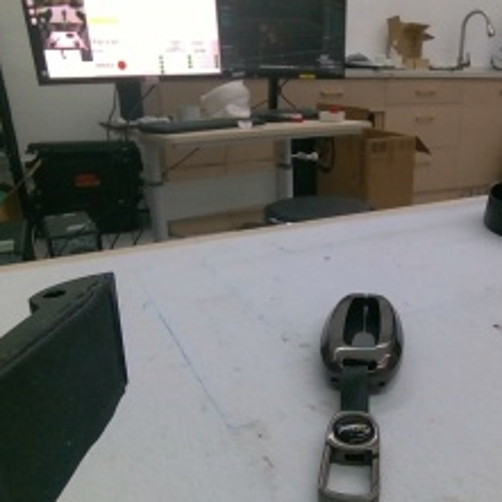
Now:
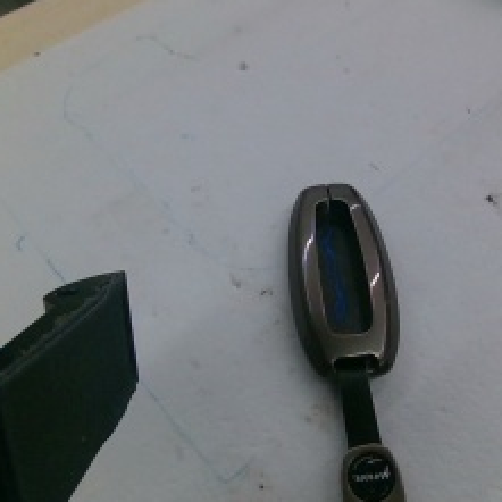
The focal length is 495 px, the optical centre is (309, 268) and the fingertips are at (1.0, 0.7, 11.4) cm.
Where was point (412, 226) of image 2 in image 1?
[428, 328]
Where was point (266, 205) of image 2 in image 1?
[320, 310]
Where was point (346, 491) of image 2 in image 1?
[328, 439]
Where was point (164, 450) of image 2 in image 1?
[192, 404]
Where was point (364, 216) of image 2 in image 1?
[388, 307]
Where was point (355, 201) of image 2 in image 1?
[384, 300]
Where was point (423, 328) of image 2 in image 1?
[424, 377]
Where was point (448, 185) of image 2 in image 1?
[463, 316]
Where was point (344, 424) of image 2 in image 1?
[339, 408]
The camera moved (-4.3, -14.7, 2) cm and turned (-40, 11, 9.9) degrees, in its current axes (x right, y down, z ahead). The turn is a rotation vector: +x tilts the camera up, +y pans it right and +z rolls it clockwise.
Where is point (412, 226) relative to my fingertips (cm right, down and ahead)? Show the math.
Match in image 1: (428, 328)
Lens distortion: small
Corrected for the turn = (428, 328) rotated by (40, -11, -9.9) degrees = (316, -68)
Parallax in y = -68 - 226 = -294 px
Pixels from centre = -68 - 268 = -336 px
Depth = (focal length × move down - pixels from centre × move ahead) / parallax = (495 × (-14.7) - (-336) × 2) / (-294) = (-7276.5 - (-672)) / (-294) = -6604.5 / (-294) = 22.5 cm
Right of the camera = (x - centre x) × depth / focal length = (412 - 309) × 22.5 / 495 = 4.7 cm
Down from the camera = (y - centre y) × depth / focal length = (226 - 268) × 22.5 / 495 = -1.9 cm
Offset = (right, down, depth) - fingertips = (4.7, -1.9, 22.5) - (1.0, 0.7, 11.4) = (3.7, -2.6, 11.1) cm
Between the fingers? no
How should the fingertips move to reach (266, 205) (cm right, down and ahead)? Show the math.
Match in image 1: (320, 310)
Lens distortion: small
Corrected for the turn = (320, 310) rotated by (40, -11, -9.9) degrees = (185, -76)
Parallax in y = -76 - 205 = -281 px
Pixels from centre = -76 - 268 = -344 px
Depth = (focal length × move down - pixels from centre × move ahead) / parallax = (495 × (-14.7) - (-344) × 2) / (-281) = (-7276.5 - (-688)) / (-281) = -6588.5 / (-281) = 23.4 cm
Right of the camera = (x - centre x) × depth / focal length = (266 - 309) × 23.4 / 495 = -2.0 cm
Down from the camera = (y - centre y) × depth / focal length = (205 - 268) × 23.4 / 495 = -3.0 cm
Offset = (right, down, depth) - fingertips = (-2.0, -3.0, 23.4) - (1.0, 0.7, 11.4) = (-3.0, -3.7, 12.0) cm
Between the fingers? no
